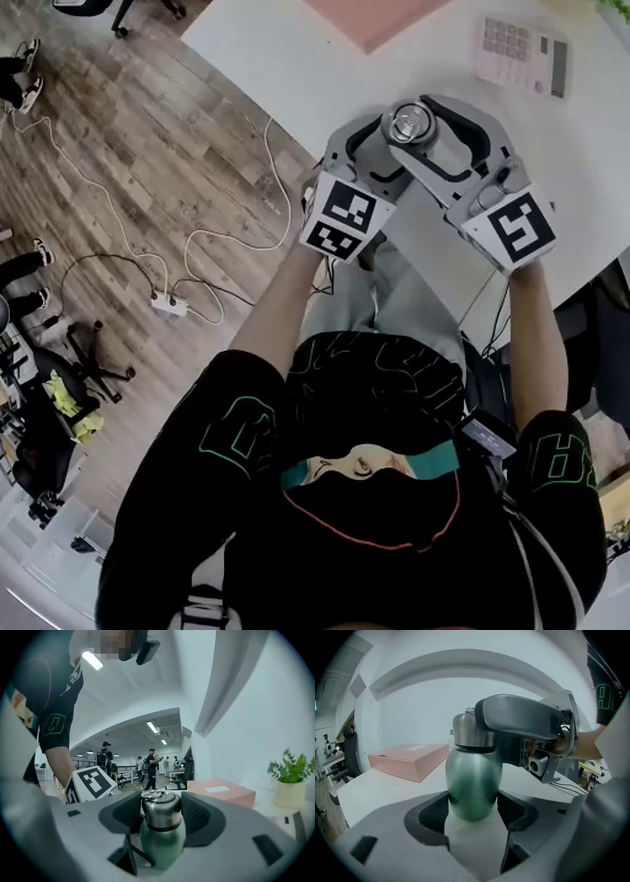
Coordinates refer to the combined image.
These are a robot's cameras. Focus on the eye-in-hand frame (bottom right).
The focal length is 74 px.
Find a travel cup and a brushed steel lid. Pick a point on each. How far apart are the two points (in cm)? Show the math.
Travel cup: at (474, 783), depth ≈ 6.2 cm
Brushed steel lid: at (468, 734), depth ≈ 6.0 cm
Difference across the image ≈ 4.2 cm
Depth difference = 6.2 - 6.0 = 0.2 cm
Distance = √(difference across the image² + depth difference²) = √(4.2² + 0.2²) = 4.2 cm
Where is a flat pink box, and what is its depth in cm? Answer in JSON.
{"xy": [409, 759], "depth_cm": 14.1}
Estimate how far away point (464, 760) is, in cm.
6.2
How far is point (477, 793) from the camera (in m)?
0.065
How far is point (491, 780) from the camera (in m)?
0.065
